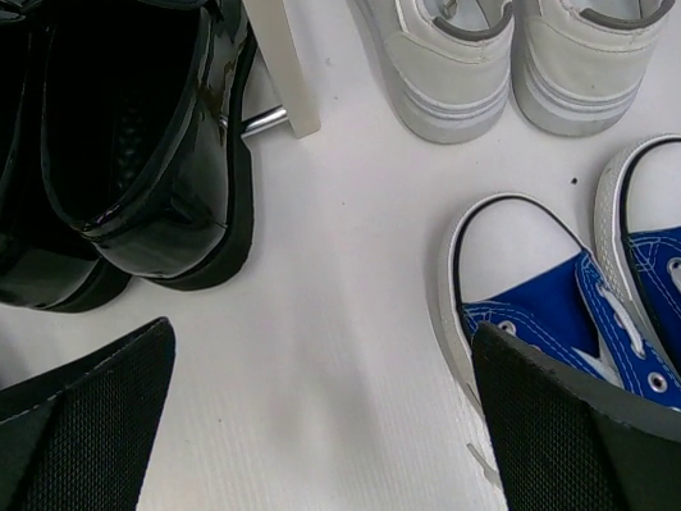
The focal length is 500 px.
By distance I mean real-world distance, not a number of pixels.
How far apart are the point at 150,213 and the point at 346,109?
0.569 feet

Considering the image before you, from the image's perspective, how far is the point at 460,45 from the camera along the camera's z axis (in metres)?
0.257

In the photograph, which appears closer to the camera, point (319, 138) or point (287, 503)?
point (287, 503)

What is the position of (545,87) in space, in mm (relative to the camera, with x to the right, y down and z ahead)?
(120, -98, 297)

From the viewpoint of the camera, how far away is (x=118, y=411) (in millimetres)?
109

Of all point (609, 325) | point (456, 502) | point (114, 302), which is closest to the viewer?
point (609, 325)

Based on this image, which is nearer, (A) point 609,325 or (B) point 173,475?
(A) point 609,325

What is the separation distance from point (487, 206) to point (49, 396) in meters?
0.238

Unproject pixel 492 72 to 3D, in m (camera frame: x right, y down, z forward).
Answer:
(0.082, -0.099, 0.275)

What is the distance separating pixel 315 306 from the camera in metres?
0.307

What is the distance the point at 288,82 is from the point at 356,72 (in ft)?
0.281

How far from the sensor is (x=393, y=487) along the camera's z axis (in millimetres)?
280

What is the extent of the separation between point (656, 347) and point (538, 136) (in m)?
0.144

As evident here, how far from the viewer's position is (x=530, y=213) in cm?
27.2

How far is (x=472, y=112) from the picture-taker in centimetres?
30.0

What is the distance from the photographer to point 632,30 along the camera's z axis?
24.8 centimetres

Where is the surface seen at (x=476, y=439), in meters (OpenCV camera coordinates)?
(0.078, 0.105, 0.284)

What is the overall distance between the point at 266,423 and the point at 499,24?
248mm

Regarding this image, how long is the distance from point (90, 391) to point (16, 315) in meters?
0.274

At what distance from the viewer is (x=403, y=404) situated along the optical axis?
0.290m

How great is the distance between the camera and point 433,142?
328 mm

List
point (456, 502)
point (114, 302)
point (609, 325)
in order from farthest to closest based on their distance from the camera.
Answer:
point (114, 302) > point (456, 502) > point (609, 325)
